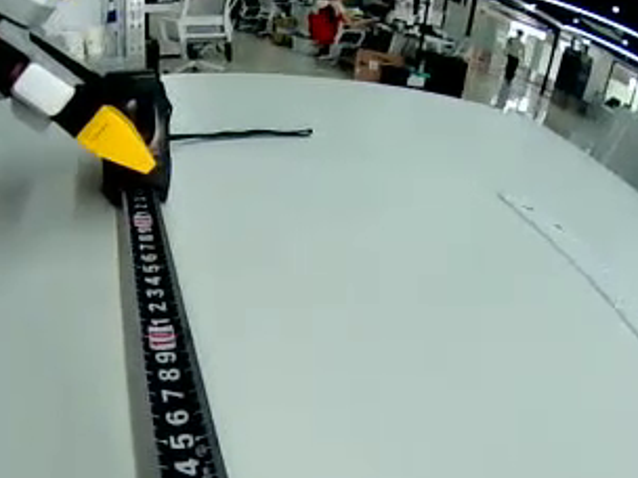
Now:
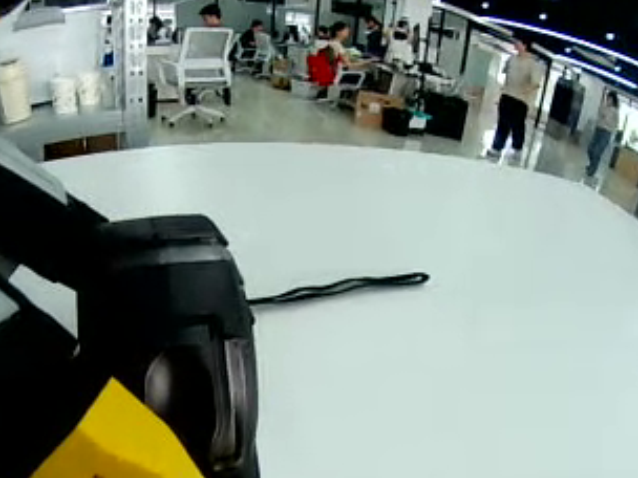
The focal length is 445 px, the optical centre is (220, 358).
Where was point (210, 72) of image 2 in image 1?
[211, 28]
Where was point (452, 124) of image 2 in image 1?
[450, 83]
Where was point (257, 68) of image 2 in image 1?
[260, 25]
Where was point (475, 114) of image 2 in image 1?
[479, 77]
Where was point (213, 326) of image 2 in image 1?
[146, 95]
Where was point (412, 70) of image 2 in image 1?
[412, 30]
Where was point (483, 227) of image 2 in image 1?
[386, 120]
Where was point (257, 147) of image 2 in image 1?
[223, 75]
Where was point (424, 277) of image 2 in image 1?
[312, 133]
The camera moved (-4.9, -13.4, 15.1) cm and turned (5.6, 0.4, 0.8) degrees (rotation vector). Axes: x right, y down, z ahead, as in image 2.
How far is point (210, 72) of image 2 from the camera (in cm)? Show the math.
Same point in image 1: (211, 28)
Lens distortion: too large to triangulate
Depth by eye ~ 317.5 cm
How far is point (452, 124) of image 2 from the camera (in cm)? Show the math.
Same point in image 1: (450, 83)
Lens distortion: too large to triangulate
Depth by eye ~ 379.7 cm
